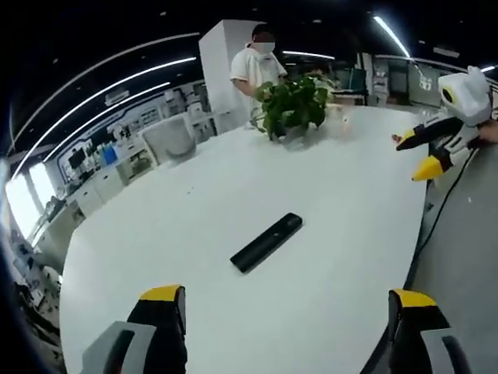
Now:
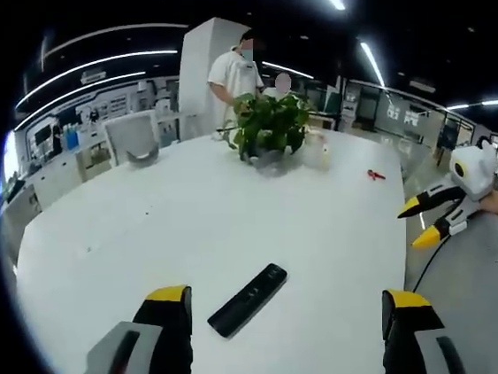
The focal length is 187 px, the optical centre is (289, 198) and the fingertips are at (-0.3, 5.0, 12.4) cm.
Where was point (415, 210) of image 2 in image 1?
[413, 142]
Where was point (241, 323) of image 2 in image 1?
[259, 260]
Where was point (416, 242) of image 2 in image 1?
[417, 173]
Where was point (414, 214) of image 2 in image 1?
[413, 146]
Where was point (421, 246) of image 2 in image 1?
[423, 178]
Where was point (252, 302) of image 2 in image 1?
[270, 244]
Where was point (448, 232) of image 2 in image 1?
[449, 161]
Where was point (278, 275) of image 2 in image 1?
[294, 222]
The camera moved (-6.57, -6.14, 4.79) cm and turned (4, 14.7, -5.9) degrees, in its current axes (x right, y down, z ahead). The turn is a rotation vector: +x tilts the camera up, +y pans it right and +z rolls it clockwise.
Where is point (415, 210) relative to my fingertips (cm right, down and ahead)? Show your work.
Match in image 1: (413, 142)
Lens distortion: significant, but it mostly cancels in the depth
Corrected for the turn = (413, 142) rotated by (-4, -14.7, 5.9) degrees = (355, 171)
Shift in x = 355 - 415 = -60 px
Pixels from centre = 355 - 289 = 66 px
Depth = (focal length * move right - pixels from centre * move ahead) / shift = (187 * (-6.57) - 66 * 4.79) / (-60) = (-1228.59 - 316.14) / (-60) = -1544.73 / (-60) = 25.7 cm
Right of the camera ~ 20.7 cm
Down from the camera ~ 2.0 cm
From the fingertips = (right, down, depth) - fingertips = (20.7, 2.0, 25.7) - (-0.3, 5.0, 12.4) = (21.0, -3.0, 13.3) cm
Between the fingers? no
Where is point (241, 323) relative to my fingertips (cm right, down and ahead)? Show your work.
Match in image 1: (259, 260)
Lens distortion: too large to triangulate
Estimated depth ~ 21.2 cm
Right of the camera ~ -6.6 cm
Down from the camera ~ 17.3 cm
From the fingertips = (right, down, depth) - fingertips = (-6.6, 17.3, 21.2) - (-0.3, 5.0, 12.4) = (-6.3, 12.3, 8.8) cm
Between the fingers? no
